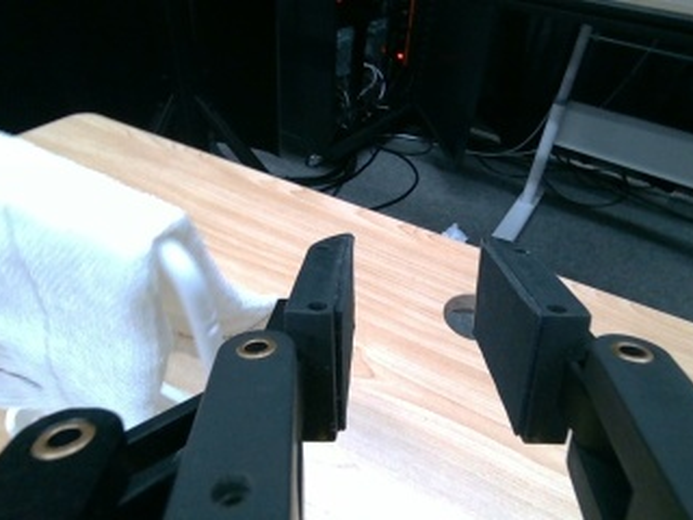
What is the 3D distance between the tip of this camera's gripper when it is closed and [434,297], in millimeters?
275

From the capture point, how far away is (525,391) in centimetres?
7.9

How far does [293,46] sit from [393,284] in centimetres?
133.9

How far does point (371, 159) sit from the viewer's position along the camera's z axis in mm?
1852

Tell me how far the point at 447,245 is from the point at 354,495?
24.2cm

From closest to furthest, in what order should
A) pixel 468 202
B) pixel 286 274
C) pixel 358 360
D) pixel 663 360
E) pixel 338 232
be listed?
1. pixel 663 360
2. pixel 358 360
3. pixel 286 274
4. pixel 338 232
5. pixel 468 202

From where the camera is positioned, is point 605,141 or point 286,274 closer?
point 286,274

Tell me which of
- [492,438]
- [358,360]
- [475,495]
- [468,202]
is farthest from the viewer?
[468,202]

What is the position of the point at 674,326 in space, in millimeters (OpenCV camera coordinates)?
(268, 54, 364)

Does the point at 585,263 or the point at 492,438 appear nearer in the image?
the point at 492,438

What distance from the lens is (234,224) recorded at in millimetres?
446

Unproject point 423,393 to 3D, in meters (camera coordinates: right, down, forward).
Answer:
(0.052, 0.089, 0.311)

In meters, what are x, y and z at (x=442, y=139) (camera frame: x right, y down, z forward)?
(0.355, -0.440, 1.701)

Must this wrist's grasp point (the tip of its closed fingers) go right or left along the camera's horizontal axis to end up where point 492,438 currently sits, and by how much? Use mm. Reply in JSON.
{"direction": "right", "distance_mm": 75}

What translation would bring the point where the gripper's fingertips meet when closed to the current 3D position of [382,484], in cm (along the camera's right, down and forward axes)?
(0.4, 11.9, 15.3)

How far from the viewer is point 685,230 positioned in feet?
5.125

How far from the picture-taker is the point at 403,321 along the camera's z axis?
1.180 ft

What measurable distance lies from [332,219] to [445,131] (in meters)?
1.334

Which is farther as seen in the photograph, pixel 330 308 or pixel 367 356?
pixel 367 356

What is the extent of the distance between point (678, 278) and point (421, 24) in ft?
4.293

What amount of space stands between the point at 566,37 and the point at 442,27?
0.432m

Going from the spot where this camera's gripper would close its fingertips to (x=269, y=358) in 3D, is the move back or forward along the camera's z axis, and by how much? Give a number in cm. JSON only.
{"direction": "back", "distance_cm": 4.2}

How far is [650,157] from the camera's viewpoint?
1.363 m

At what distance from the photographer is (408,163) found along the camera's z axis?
185.1 cm

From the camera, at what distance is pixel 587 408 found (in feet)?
0.225

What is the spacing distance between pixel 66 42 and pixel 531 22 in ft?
4.789

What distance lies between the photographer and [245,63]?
5.259 feet
